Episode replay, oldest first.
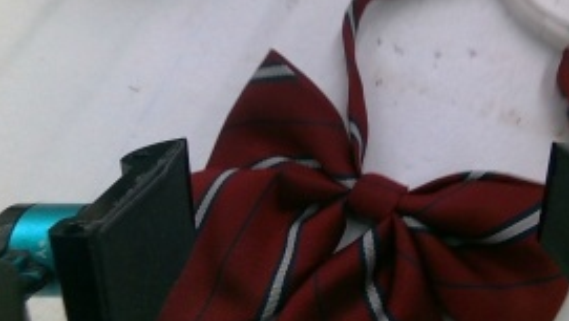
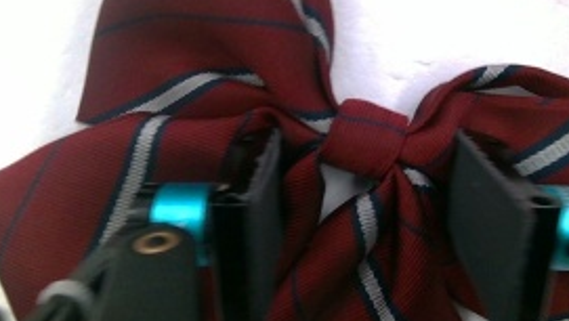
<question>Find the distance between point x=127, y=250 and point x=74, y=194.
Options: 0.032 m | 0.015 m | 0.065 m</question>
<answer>0.032 m</answer>
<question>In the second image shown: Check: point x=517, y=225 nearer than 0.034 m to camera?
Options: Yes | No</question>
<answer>No</answer>
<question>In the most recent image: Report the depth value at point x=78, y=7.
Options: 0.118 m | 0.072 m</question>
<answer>0.118 m</answer>
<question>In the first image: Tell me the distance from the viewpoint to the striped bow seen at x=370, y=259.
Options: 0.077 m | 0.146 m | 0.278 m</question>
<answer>0.146 m</answer>
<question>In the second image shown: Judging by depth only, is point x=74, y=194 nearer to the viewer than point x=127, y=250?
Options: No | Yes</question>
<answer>No</answer>
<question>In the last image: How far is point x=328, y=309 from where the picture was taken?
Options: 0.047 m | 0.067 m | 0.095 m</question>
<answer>0.095 m</answer>
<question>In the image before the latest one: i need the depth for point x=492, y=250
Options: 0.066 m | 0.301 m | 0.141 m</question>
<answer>0.141 m</answer>
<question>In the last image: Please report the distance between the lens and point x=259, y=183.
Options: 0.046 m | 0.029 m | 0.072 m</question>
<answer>0.072 m</answer>
